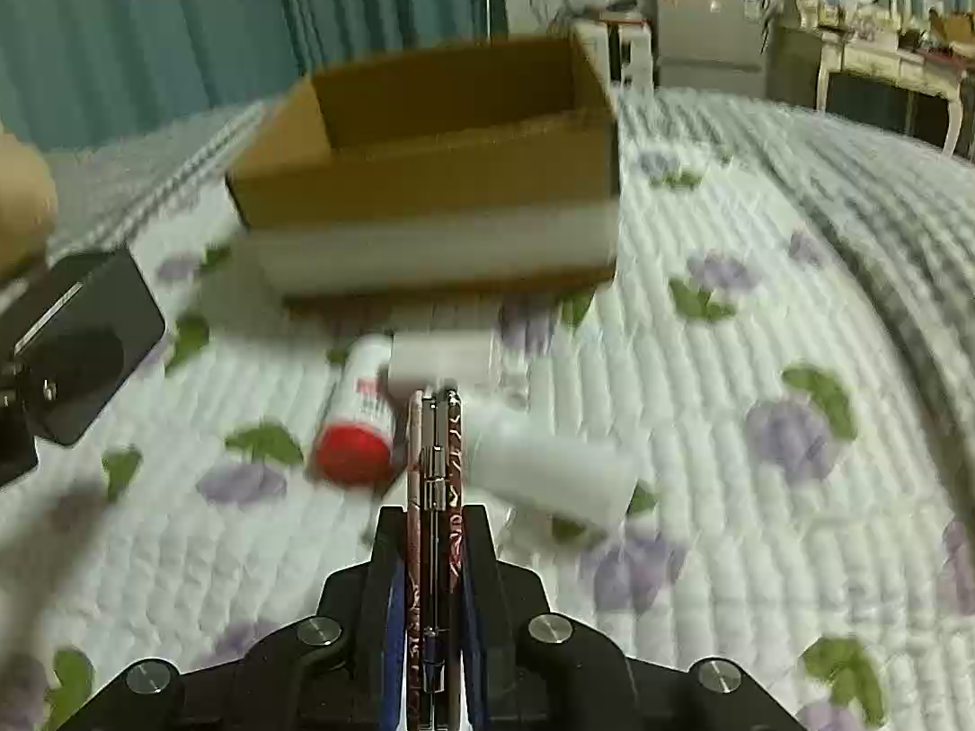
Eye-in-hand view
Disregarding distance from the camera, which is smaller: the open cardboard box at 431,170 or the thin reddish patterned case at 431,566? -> the thin reddish patterned case
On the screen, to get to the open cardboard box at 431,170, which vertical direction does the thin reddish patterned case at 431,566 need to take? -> up
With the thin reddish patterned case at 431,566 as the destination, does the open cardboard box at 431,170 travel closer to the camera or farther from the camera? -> closer
